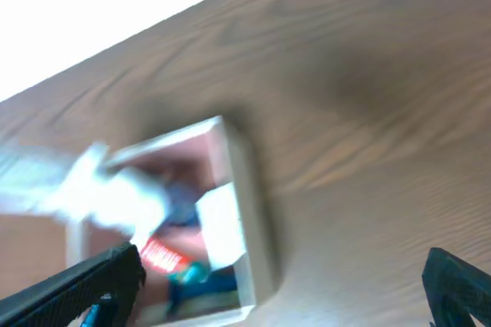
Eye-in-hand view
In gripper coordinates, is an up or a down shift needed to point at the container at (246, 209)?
down

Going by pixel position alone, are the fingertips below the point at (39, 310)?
no

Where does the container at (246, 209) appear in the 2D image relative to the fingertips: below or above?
above

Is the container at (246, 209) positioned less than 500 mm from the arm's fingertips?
yes

